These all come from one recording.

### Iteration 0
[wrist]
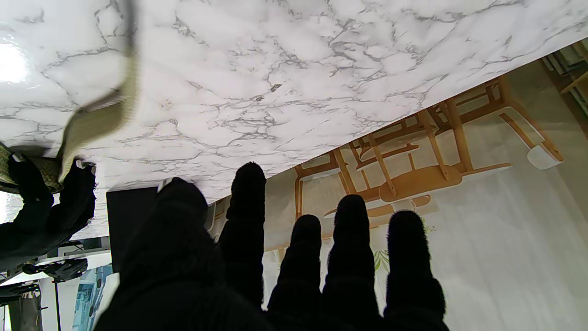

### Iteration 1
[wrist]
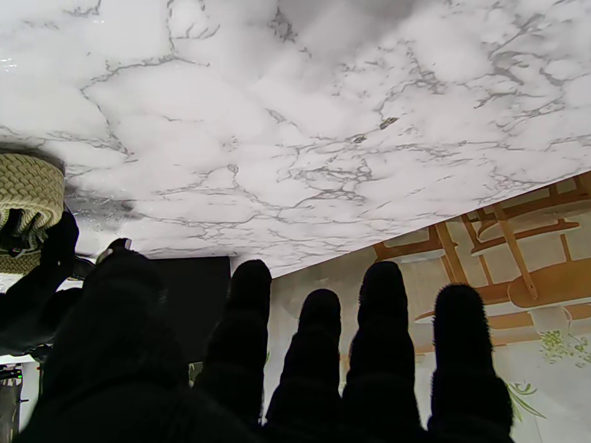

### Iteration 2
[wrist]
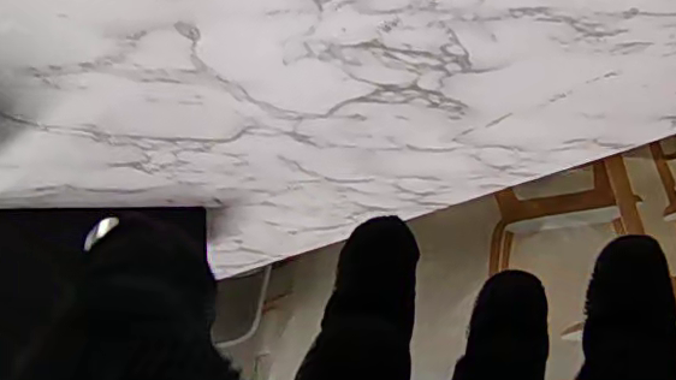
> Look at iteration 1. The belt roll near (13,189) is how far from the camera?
0.214 m.
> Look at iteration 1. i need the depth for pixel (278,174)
0.300 m.

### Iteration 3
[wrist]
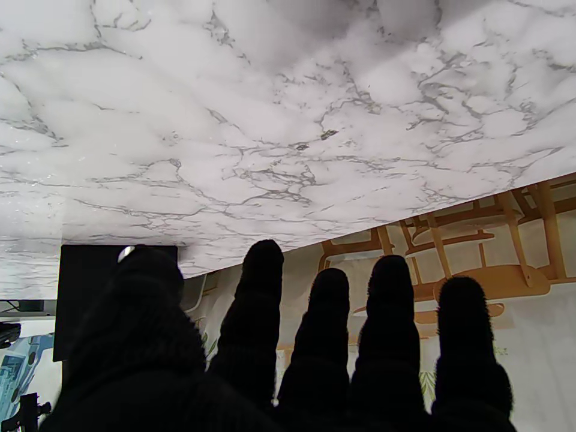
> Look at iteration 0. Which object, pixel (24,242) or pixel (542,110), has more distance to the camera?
Pixel (542,110).
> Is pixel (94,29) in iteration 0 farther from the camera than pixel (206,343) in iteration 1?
No.
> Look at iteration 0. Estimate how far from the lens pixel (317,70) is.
0.257 m.
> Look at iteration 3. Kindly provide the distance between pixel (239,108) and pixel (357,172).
0.146 m.
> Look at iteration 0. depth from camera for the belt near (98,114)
0.234 m.
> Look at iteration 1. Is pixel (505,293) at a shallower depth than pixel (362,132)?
No.
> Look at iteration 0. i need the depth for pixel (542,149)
0.506 m.
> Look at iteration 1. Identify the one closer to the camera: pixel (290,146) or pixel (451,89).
Pixel (451,89).
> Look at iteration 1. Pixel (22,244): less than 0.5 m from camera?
Yes.
